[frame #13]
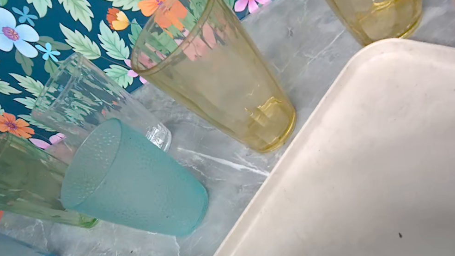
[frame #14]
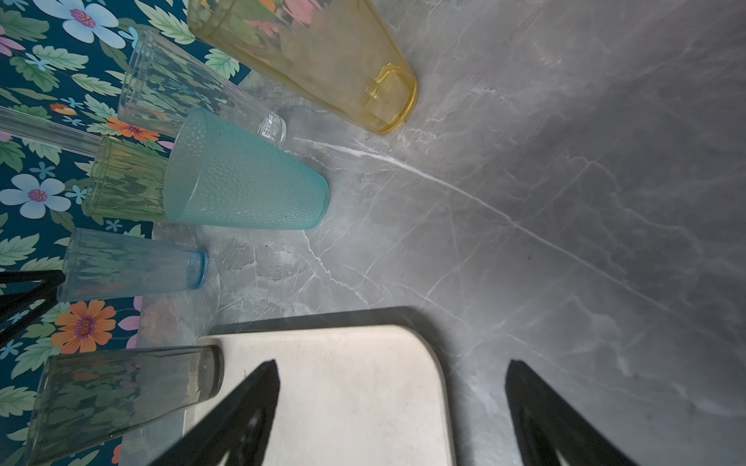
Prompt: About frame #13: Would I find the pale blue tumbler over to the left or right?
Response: left

